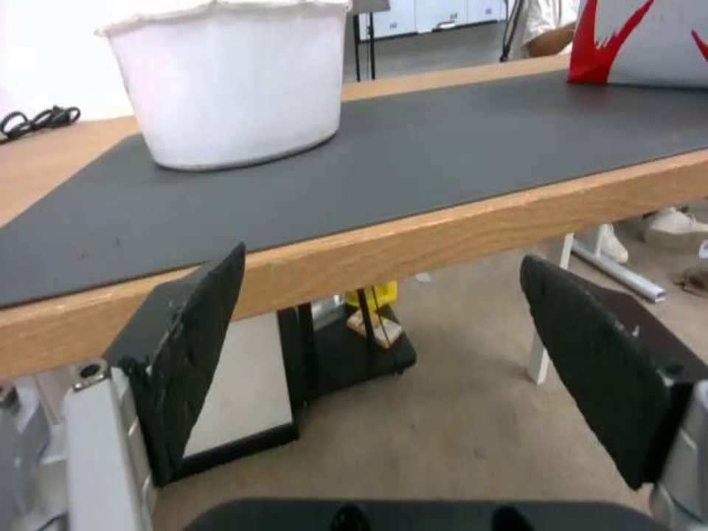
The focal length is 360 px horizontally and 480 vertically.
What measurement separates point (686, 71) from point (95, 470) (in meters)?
0.555

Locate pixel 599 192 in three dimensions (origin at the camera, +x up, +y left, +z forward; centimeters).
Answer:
(3.7, -16.8, 24.0)

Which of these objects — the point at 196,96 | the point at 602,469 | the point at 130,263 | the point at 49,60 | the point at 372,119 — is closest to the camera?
the point at 130,263

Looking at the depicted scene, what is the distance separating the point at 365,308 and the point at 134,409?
1.194 metres

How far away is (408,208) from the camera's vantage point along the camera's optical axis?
8.77 inches

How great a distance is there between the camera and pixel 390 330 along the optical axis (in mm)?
1283

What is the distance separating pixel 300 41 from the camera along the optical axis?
0.966ft

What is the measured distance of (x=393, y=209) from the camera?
22.3 cm

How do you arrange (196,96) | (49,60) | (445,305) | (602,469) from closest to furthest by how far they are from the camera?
(196,96) < (49,60) < (602,469) < (445,305)

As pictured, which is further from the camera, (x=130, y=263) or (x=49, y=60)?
(x=49, y=60)

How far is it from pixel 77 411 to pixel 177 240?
156 mm

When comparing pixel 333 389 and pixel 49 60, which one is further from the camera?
pixel 333 389

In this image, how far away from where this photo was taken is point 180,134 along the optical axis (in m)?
0.294

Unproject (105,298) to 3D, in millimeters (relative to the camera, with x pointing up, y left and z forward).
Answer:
(-12, 126, 181)

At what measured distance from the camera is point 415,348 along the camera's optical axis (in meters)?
1.333

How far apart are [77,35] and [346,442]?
967mm

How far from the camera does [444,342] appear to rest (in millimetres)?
1349

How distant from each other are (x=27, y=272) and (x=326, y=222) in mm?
169

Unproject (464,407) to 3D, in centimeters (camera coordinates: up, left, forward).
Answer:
(-33.4, -35.1, 112.2)

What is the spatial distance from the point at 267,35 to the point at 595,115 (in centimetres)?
32.3

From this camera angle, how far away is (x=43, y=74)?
2.174 ft

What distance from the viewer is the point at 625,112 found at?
35.6 centimetres

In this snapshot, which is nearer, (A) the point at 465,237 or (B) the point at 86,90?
(A) the point at 465,237
